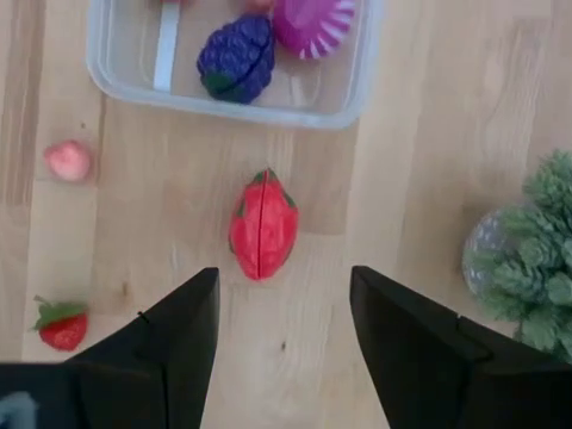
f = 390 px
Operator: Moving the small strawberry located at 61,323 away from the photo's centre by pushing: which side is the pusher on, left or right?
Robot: right
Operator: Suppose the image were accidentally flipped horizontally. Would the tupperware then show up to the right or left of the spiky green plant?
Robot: right
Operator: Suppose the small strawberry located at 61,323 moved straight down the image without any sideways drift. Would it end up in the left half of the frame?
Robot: yes
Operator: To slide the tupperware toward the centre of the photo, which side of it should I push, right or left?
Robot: left
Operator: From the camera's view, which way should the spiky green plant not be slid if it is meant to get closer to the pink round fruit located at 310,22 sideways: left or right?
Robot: right
